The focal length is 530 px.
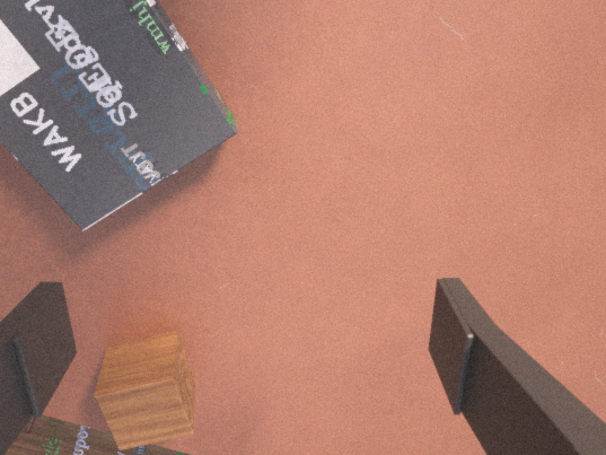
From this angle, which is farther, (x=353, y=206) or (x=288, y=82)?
(x=353, y=206)

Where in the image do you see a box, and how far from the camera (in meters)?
(76, 77), 0.187 meters

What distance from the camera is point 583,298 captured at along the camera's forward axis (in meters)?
0.305

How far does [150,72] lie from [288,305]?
0.137 metres

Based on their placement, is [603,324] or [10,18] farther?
[603,324]

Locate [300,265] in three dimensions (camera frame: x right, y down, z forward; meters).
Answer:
(-0.001, 0.019, 0.266)

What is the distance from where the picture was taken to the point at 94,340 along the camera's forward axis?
0.874 ft

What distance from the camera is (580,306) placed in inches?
12.11

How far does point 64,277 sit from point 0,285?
0.097ft

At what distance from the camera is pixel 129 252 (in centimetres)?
24.8

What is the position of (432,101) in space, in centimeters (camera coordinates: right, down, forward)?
(5.8, -5.7, 23.9)

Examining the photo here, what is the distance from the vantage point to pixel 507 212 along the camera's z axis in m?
0.272

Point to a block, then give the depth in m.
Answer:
[147,391], 0.240 m

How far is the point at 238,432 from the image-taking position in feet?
1.018

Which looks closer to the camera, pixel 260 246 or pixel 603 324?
pixel 260 246

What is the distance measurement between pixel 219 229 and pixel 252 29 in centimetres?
9.1

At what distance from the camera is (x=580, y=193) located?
0.273m

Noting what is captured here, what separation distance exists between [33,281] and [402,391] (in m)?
0.211

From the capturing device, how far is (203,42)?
0.697 feet
